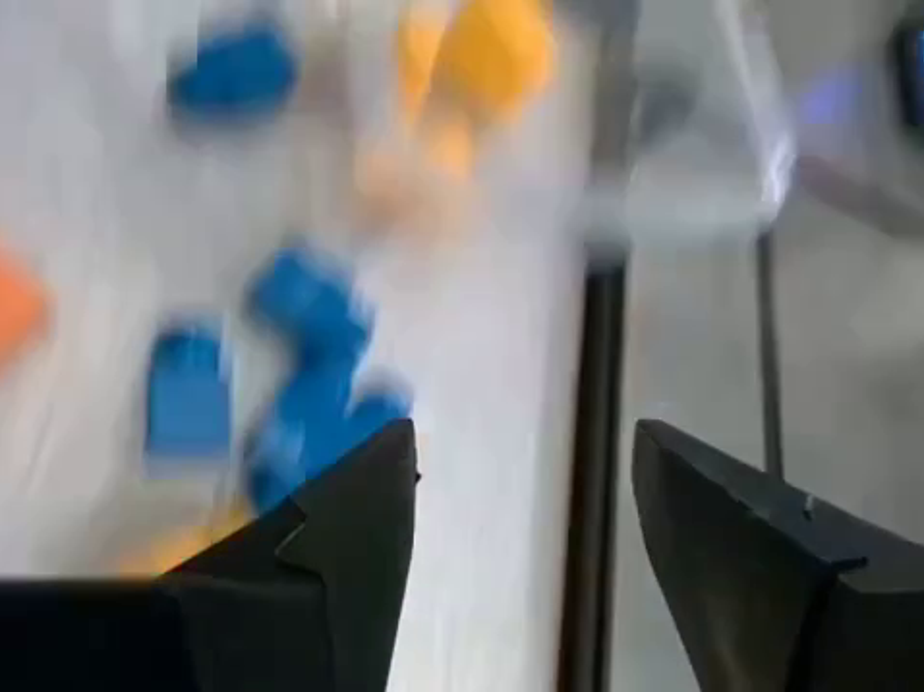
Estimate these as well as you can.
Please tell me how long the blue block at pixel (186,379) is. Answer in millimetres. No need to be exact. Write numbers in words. Fifty-five millimetres.
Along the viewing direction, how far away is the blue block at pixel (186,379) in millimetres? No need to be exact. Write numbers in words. Two hundred fifty-three millimetres.
